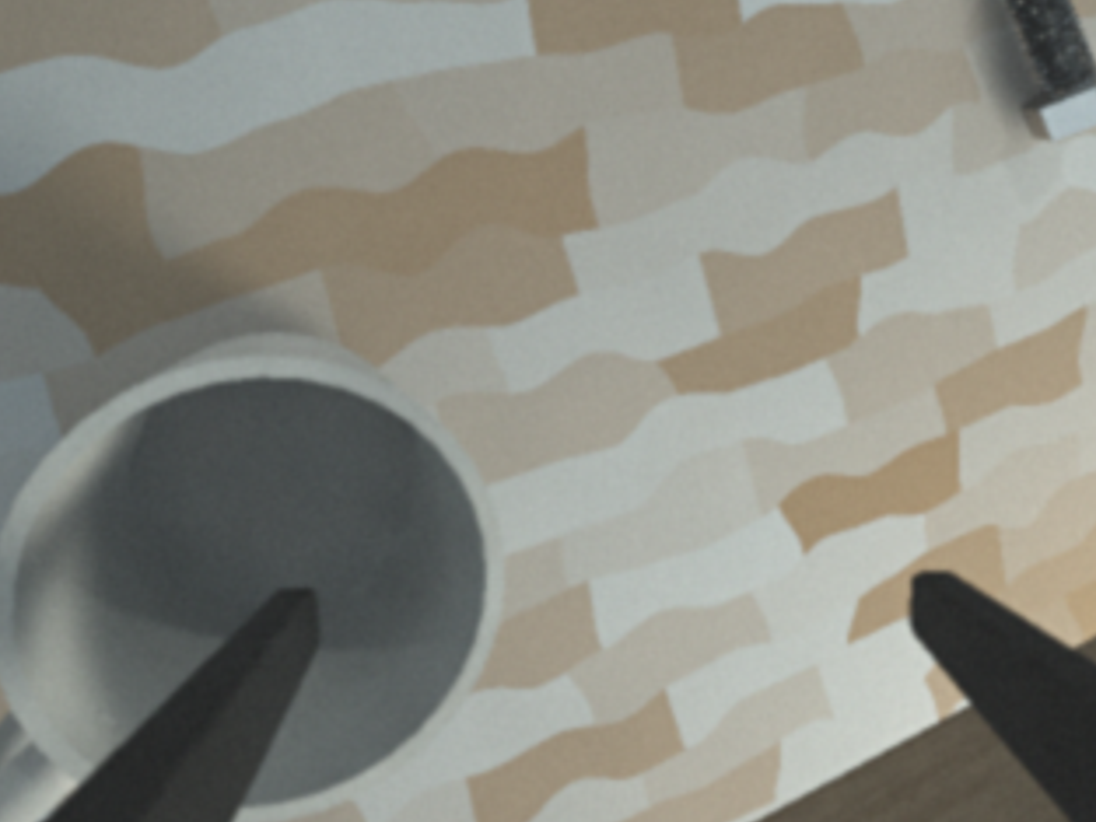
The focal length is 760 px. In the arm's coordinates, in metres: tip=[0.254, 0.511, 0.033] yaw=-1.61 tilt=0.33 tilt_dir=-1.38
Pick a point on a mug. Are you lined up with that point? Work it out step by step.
Mug: at (211, 554)
Going straight down, the gripper lands at: (490, 490)
Offset right in the picture ≈ -0.071 m
Offset up in the picture ≈ -0.008 m
Picture right, in the arm's axes = (cos(yaw), sin(yaw)) = (cos(-1.61), sin(-1.61)) = (-0.039, -0.999)
Picture up, in the arm's axes = (-sin(yaw), cos(yaw)) = (0.999, -0.039)
Move = offset right × picture right + offset up × picture up = -0.071 × (-0.039, -0.999) + (-0.008) × (0.999, -0.039) = (-0.005, 0.071) m
Target = tip + move = (0.254, 0.511) + (-0.005, 0.071) = (0.249, 0.582) m
Distance to move = √((-0.005)² + 0.071²) = 0.071 m
Lined up (within 0.02 m)? 0.071 ≥ 0.02, so no
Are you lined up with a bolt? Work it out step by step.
Bolt: at (1062, 57)
Going straight down, the gripper lands at: (490, 490)
Offset right in the picture ≈ 0.178 m
Offset up in the picture ≈ 0.118 m
Picture right, in the arm's axes = (cos(yaw), sin(yaw)) = (cos(-1.61), sin(-1.61)) = (-0.039, -0.999)
Picture up, in the arm's axes = (-sin(yaw), cos(yaw)) = (0.999, -0.039)
Move = offset right × picture right + offset up × picture up = 0.178 × (-0.039, -0.999) + 0.118 × (0.999, -0.039) = (0.111, -0.182) m
Target = tip + move = (0.254, 0.511) + (0.111, -0.182) = (0.365, 0.329) m
Distance to move = √(0.111² + (-0.182)²) = 0.213 m
Lined up (within 0.02 m)? 0.213 ≥ 0.02, so no
